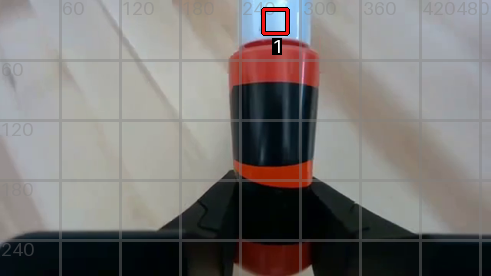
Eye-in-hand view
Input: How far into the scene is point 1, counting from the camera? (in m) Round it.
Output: 0.08
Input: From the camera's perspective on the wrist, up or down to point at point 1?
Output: up
